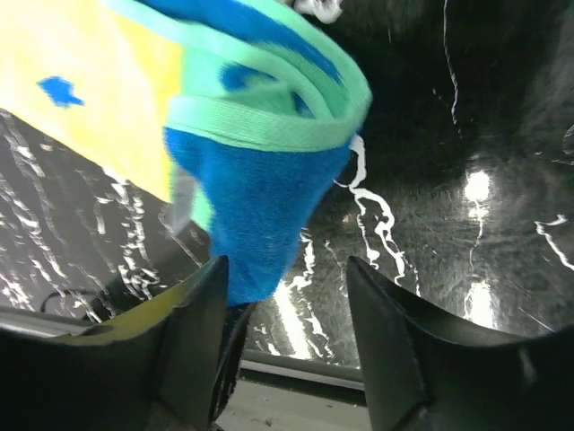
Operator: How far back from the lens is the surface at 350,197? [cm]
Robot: About 18.7 cm.
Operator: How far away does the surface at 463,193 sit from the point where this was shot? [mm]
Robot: About 162 mm.
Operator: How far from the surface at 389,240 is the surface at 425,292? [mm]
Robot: About 38 mm.
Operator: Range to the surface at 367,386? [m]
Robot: About 0.114 m.
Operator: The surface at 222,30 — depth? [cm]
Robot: About 16.0 cm.
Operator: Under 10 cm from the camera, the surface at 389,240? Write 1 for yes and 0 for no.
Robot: 0
